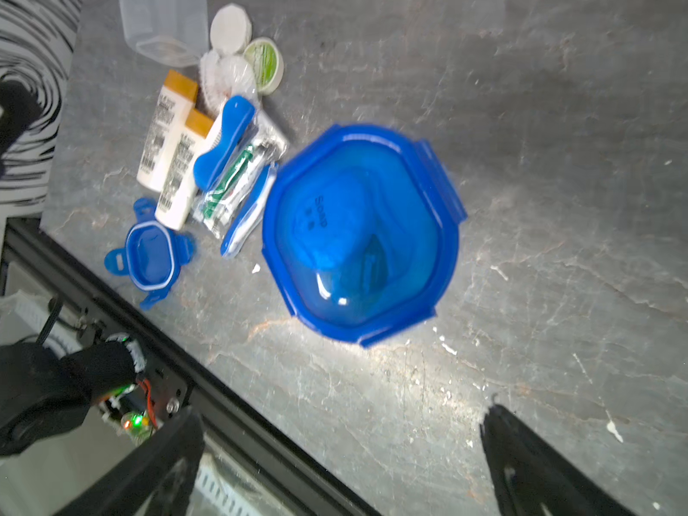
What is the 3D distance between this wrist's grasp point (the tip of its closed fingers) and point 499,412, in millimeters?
48

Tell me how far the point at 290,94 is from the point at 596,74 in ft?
0.809

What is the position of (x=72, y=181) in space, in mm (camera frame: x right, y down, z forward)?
(-378, -99, 400)

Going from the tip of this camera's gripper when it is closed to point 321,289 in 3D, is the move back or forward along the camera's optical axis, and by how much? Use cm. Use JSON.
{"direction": "forward", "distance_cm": 3.0}

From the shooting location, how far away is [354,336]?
0.402 ft

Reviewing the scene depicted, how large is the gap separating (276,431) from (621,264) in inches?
13.64

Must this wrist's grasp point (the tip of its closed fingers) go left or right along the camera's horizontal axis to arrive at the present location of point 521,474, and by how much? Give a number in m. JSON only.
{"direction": "right", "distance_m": 0.047}

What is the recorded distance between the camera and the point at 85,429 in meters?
0.429

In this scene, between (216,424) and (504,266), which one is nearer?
(504,266)

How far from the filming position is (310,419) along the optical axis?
0.993ft

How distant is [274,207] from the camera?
0.426 ft

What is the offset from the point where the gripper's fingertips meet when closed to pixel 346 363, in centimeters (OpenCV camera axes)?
(0.2, 4.7, 18.9)

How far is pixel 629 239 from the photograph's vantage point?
0.204m

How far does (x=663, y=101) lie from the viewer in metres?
0.193

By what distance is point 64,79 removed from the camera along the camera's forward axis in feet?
1.427

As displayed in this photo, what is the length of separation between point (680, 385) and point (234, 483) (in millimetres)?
421

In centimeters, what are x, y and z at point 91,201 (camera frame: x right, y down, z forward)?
(-34.2, -7.2, 39.0)

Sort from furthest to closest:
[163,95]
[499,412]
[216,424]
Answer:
1. [216,424]
2. [163,95]
3. [499,412]

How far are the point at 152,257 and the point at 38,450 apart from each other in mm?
418

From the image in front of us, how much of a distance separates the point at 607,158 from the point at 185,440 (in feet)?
0.945

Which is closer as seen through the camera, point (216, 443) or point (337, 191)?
point (337, 191)

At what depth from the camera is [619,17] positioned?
196mm

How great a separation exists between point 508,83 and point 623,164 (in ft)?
0.318

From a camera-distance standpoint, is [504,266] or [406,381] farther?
[406,381]

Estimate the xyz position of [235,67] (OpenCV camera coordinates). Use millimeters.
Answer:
(-103, -171, 275)

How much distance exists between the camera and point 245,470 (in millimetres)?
333

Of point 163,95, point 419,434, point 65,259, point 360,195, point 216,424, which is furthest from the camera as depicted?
point 65,259
